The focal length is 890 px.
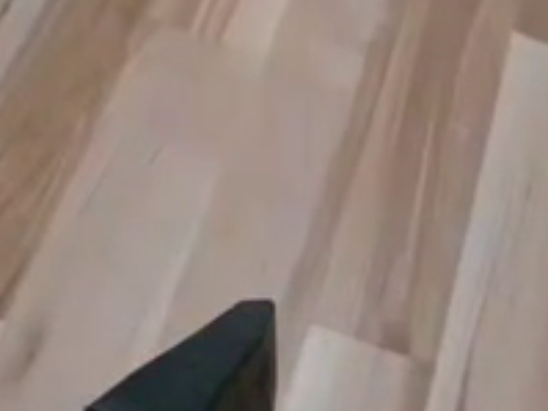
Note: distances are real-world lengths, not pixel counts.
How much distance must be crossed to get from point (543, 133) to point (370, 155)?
0.071m

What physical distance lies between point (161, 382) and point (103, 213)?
0.213 metres

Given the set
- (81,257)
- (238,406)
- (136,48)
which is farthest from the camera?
(136,48)

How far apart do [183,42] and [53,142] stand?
5.8cm

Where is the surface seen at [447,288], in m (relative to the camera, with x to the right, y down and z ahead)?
(0.060, 0.028, 0.300)

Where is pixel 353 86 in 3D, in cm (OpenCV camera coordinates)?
(3.0, -4.3, 32.5)

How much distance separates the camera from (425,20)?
342 mm

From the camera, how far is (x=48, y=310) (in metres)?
0.277

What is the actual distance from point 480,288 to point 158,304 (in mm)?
108

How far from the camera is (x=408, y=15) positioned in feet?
1.121

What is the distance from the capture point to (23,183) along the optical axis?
11.45 inches

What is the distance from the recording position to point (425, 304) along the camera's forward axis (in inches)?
11.68

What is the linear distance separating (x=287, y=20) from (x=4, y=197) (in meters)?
0.119

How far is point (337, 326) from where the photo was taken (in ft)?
0.948

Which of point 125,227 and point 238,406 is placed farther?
point 125,227

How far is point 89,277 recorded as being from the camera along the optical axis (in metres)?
0.282

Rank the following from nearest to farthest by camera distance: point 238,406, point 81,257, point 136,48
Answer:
point 238,406 < point 81,257 < point 136,48

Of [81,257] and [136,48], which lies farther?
[136,48]

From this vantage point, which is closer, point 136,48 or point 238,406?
point 238,406

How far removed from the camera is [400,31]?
0.338 meters

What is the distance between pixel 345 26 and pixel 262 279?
0.347ft

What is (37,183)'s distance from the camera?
0.291 metres

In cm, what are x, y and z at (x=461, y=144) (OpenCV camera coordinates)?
(6.9, -2.2, 32.3)
